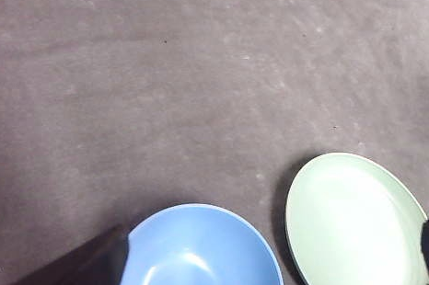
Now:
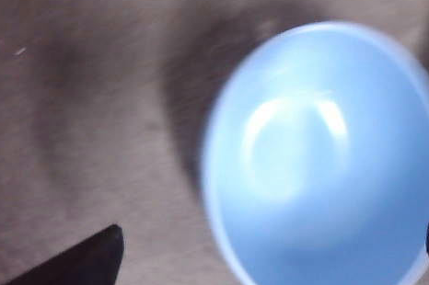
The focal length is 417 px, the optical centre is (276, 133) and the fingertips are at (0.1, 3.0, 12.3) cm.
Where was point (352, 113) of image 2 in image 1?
[216, 263]
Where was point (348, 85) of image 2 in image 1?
[209, 241]
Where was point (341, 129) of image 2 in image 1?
[210, 274]
